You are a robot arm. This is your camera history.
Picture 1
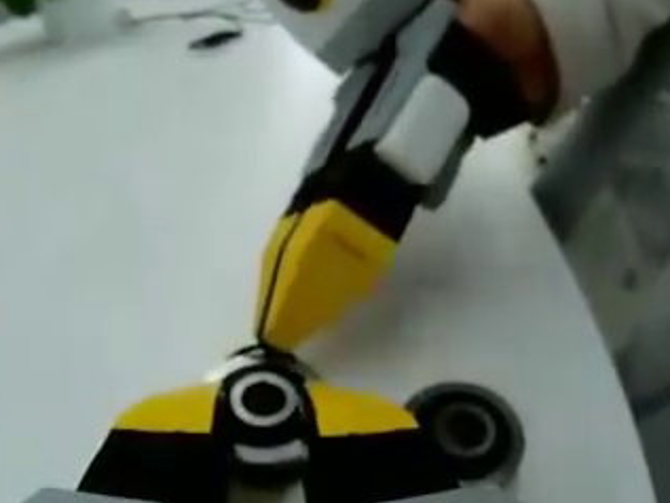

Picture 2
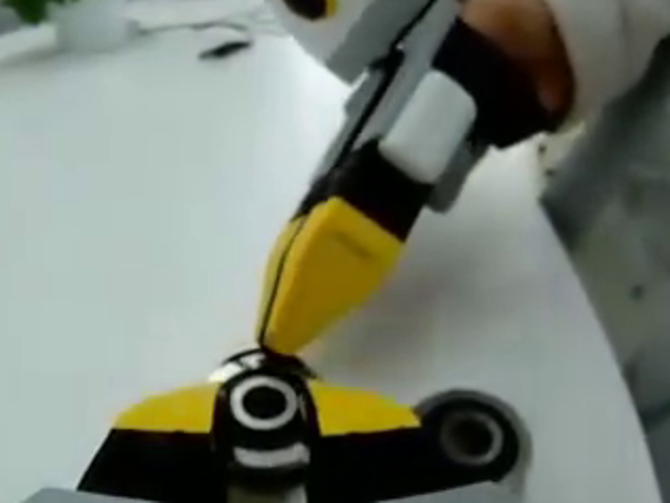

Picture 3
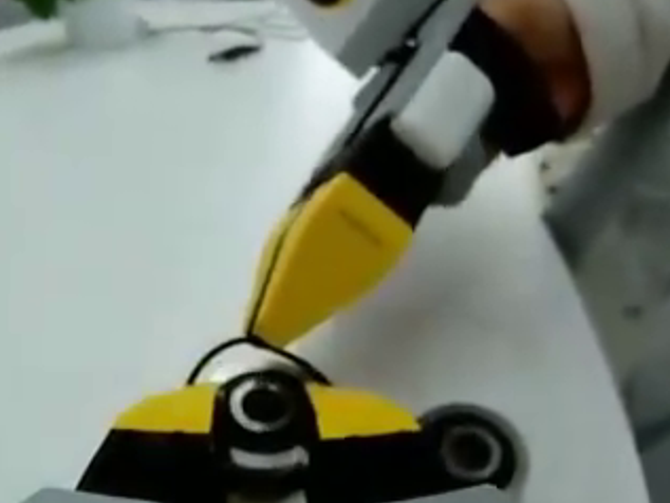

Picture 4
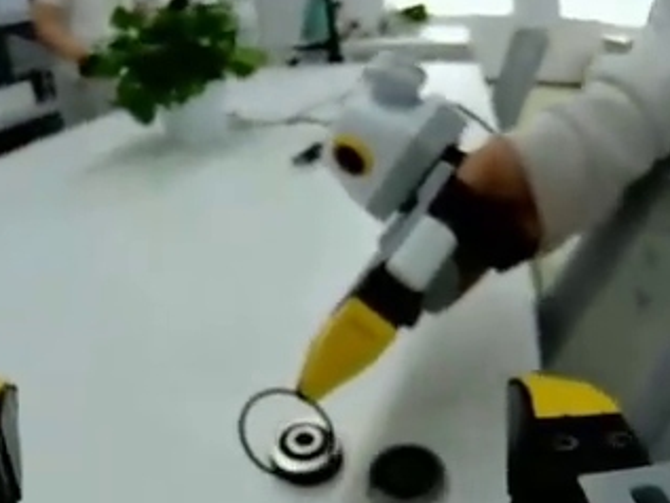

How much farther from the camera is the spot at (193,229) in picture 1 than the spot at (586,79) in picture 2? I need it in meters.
0.049 m.
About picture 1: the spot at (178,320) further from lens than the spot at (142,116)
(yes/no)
No.
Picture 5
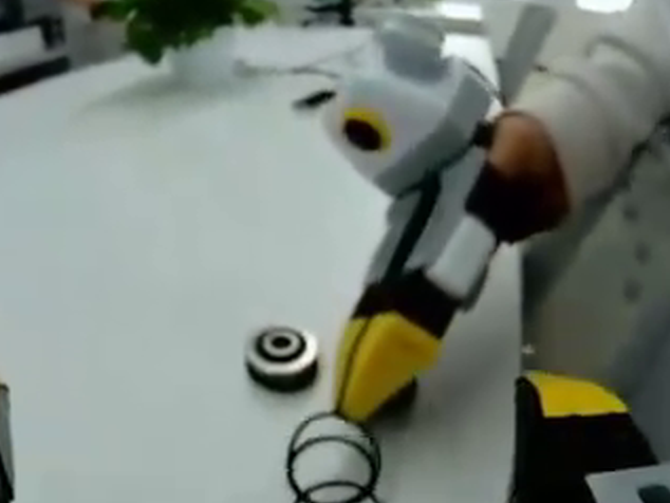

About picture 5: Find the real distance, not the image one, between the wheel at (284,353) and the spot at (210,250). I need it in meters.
~0.153 m.
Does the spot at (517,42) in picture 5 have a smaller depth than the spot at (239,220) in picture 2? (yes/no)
No.
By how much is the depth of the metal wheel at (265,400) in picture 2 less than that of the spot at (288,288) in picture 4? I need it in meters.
0.290 m.
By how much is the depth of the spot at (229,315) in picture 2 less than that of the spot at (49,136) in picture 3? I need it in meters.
0.127 m.
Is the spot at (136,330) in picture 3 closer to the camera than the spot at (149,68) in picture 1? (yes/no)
Yes.
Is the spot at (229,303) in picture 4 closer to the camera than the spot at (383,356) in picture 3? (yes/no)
No.
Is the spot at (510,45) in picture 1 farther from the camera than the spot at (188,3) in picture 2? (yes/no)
No.
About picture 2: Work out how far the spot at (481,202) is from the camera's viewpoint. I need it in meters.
~0.277 m.
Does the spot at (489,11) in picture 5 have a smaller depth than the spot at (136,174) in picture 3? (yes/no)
No.
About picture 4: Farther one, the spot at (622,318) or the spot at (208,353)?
The spot at (208,353).
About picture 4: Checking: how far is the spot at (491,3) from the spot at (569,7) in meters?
~0.995 m.
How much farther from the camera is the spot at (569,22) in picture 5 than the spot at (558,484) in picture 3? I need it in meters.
4.123 m.
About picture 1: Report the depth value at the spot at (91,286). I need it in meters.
~0.180 m.
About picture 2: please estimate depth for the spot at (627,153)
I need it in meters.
~0.241 m.
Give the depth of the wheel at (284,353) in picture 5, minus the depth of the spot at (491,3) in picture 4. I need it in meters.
-4.192 m.
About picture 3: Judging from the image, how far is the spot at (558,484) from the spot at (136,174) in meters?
~0.288 m.
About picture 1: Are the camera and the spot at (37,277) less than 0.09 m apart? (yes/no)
No.
